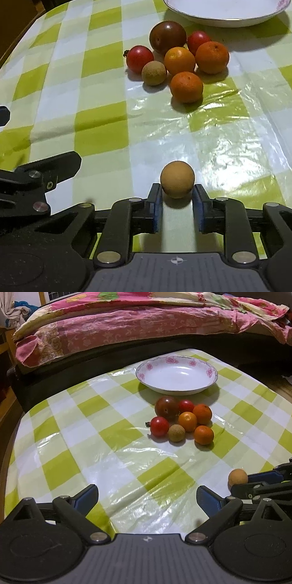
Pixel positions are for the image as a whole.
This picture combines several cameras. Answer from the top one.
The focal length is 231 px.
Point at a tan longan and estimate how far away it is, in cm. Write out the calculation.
Location: (154, 73)
Endpoints: (141, 77), (166, 69)
Size in the image = √((166 - 141)² + (77 - 69)²) = 26 px
True size ≈ 2.7 cm
Depth = focal length × true size / size in the image = 231 × 2.7 / 26 = 24.0 cm
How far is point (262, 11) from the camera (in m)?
0.275
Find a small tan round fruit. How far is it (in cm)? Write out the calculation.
Location: (178, 179)
Endpoints: (177, 160), (177, 199)
Size in the image = 199 - 160 = 39 px
True size ≈ 2.6 cm
Depth = focal length × true size / size in the image = 231 × 2.6 / 39 = 15.4 cm
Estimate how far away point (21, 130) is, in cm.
22.2
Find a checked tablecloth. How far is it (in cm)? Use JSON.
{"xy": [286, 132], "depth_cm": 18.6}
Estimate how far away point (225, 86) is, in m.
0.222
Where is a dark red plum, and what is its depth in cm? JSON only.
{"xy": [167, 37], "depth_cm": 23.3}
